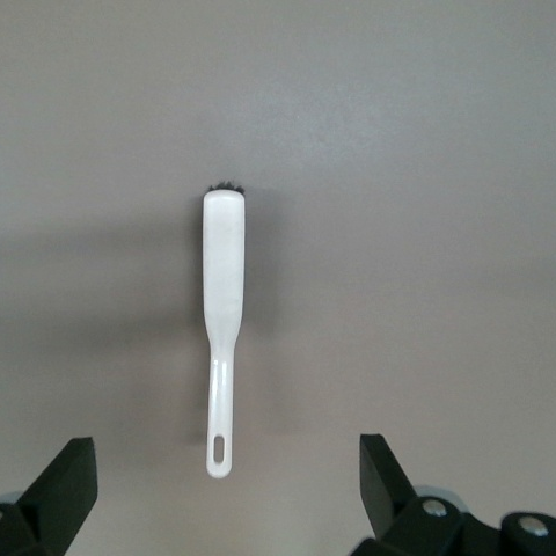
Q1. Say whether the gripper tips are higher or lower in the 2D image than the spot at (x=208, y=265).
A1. lower

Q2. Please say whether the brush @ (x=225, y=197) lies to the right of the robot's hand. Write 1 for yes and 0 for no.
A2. 0

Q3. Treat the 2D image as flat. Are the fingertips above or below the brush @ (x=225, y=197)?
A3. below

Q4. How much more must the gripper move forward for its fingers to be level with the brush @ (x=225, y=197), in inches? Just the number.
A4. 10.4

